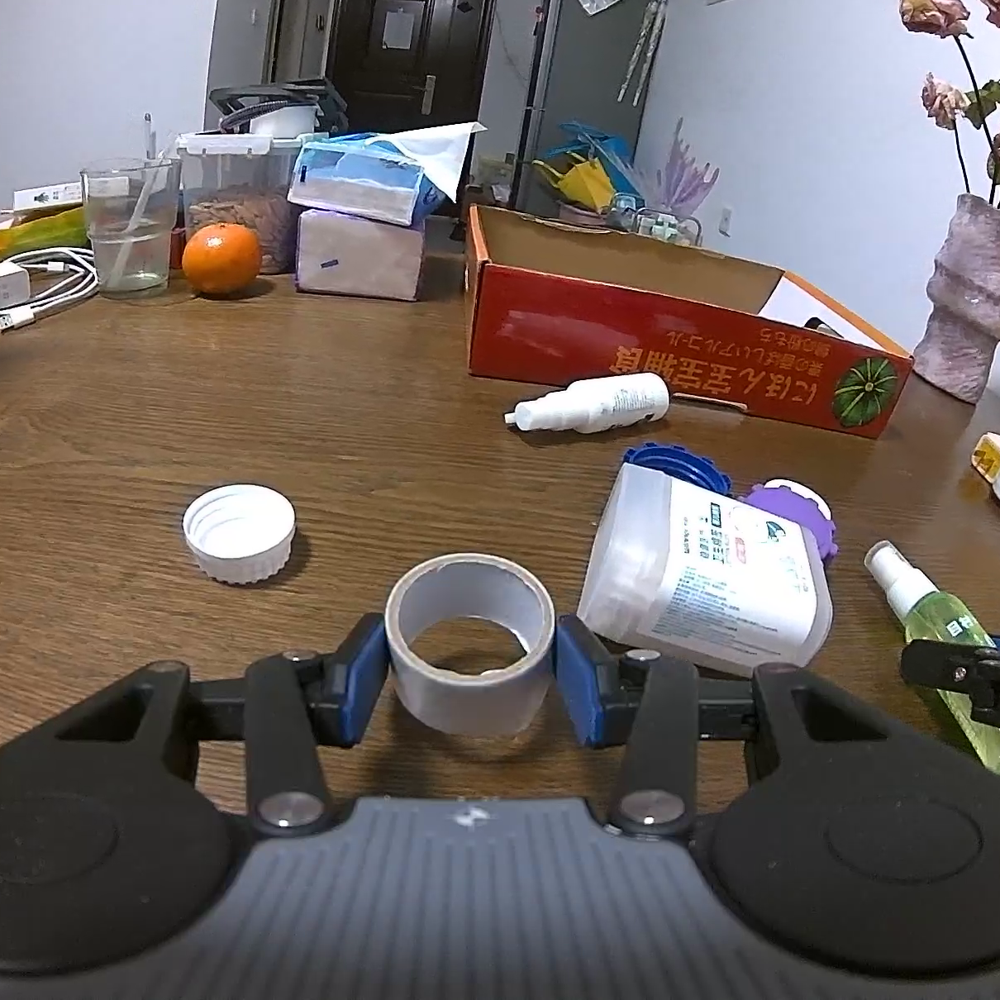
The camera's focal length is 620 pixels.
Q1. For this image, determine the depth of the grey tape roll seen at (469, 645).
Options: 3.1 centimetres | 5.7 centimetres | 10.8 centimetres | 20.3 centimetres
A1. 20.3 centimetres

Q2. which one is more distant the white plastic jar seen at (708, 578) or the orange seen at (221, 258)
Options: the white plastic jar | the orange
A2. the orange

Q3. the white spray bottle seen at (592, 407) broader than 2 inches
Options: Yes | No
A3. No

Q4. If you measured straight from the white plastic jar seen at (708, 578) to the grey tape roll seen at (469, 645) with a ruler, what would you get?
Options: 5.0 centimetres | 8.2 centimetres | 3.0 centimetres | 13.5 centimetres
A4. 8.2 centimetres

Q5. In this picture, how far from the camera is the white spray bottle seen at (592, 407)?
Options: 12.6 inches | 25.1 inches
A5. 12.6 inches

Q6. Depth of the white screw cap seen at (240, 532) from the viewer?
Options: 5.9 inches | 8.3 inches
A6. 8.3 inches

